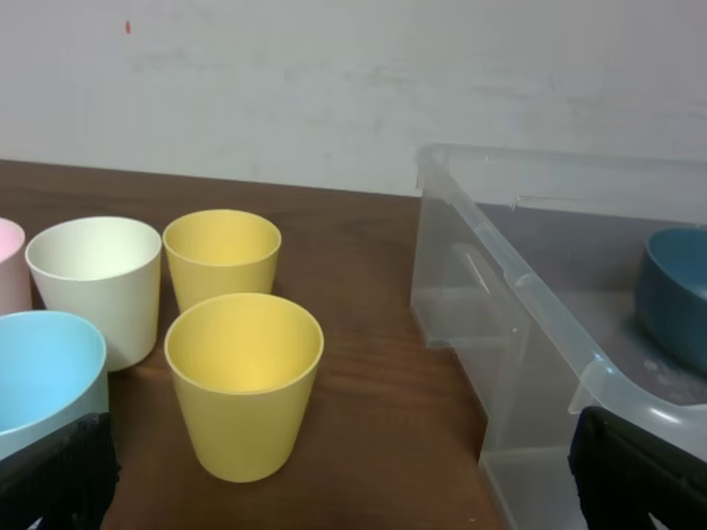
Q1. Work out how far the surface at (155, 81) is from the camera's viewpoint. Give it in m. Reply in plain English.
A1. The depth is 0.528 meters.

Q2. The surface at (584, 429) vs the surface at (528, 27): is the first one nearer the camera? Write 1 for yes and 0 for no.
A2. 1

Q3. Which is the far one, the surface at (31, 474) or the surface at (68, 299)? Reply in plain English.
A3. The surface at (68, 299).

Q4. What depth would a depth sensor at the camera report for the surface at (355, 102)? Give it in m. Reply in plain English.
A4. Depth: 0.552 meters.

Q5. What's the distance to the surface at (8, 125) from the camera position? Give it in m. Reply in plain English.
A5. It's 0.544 meters away.

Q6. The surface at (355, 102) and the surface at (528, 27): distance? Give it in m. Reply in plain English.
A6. 0.201 meters or so.

